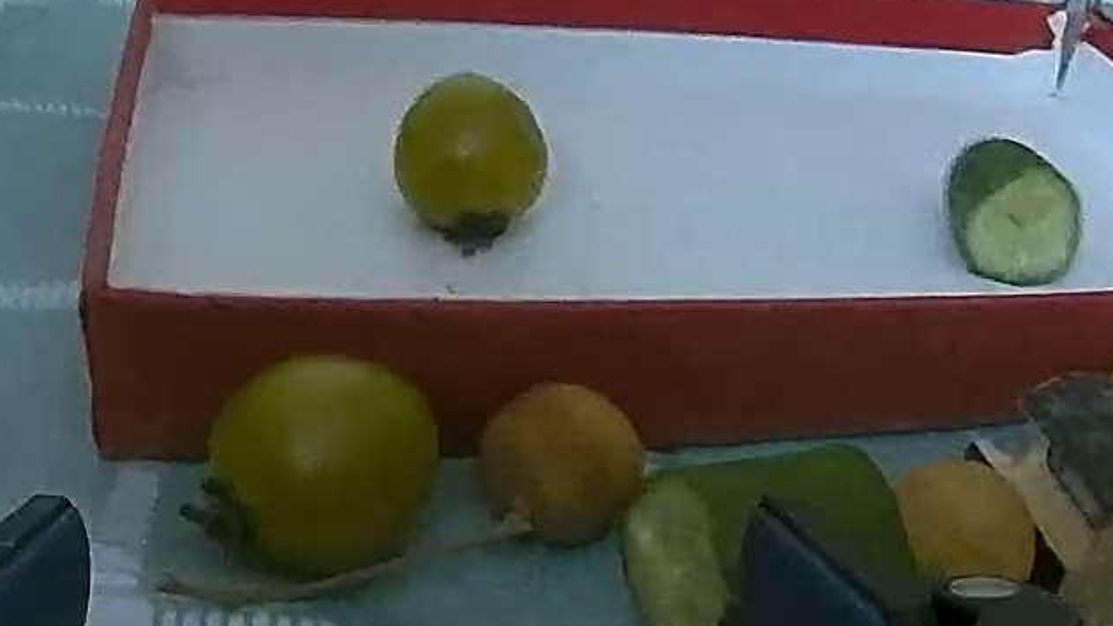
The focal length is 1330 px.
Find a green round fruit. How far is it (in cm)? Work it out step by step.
Position in the image: (475, 154)
Endpoints: (415, 101), (523, 215)
Apparent size = sqrt((523 - 415)**2 + (215 - 101)**2) = 157 px
True size ~ 3.5 cm
Depth = focal length * true size / apparent size = 1330 * 3.5 / 157 = 29.6 cm
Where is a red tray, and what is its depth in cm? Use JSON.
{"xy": [729, 258], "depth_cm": 30.5}
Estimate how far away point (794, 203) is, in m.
0.33
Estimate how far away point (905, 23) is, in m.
0.42
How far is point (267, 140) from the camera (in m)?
0.34
